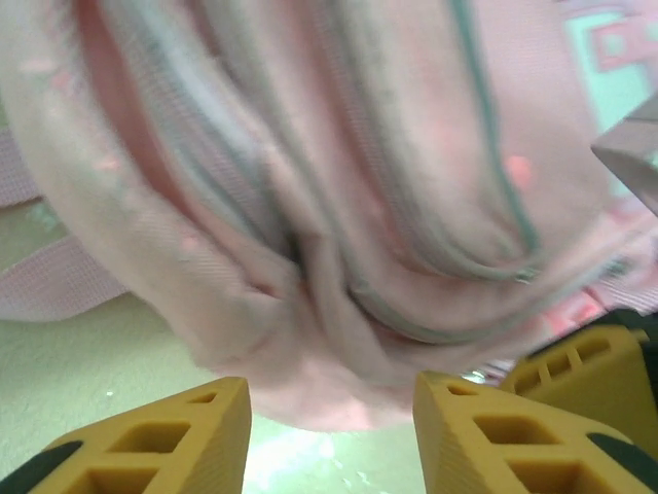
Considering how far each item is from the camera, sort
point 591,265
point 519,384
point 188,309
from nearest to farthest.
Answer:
point 188,309 < point 519,384 < point 591,265

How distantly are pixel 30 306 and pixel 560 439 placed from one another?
150 mm

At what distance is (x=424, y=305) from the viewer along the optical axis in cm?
15.0

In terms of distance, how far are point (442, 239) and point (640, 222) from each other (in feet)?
0.571

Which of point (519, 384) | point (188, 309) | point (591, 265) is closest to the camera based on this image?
point (188, 309)

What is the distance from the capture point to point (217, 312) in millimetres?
107

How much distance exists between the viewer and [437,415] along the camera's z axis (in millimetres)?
75

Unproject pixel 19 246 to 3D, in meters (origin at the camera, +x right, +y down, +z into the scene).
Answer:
(-0.100, 0.001, 0.129)

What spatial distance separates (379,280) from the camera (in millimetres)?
136

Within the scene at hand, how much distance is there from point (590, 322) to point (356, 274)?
8.3cm

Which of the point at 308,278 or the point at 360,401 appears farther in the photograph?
the point at 360,401

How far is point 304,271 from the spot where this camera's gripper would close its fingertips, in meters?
0.040

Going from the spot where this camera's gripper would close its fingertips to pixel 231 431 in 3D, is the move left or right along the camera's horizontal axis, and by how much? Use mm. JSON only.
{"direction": "left", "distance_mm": 19}

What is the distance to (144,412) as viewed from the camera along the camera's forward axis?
0.244ft

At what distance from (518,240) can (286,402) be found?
106 millimetres

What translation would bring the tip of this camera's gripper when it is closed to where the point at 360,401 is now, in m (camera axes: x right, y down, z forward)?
(0.012, 0.023, 0.053)

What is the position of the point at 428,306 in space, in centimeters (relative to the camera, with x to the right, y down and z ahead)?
(3.9, 2.3, 15.2)

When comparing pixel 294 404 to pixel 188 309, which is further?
pixel 294 404

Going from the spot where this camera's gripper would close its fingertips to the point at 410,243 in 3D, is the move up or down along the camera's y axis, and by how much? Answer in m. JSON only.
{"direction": "up", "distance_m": 0.035}

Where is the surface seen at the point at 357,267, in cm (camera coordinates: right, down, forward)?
(1.0, 0.7, 12.8)

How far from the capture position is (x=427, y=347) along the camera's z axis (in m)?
0.156

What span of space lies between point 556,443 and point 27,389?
0.484 feet

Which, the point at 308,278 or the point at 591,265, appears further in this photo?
the point at 591,265

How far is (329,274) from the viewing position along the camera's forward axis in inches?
4.81

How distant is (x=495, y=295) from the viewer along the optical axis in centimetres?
17.4

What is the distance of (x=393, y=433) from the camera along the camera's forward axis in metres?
0.193

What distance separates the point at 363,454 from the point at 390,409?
0.154ft
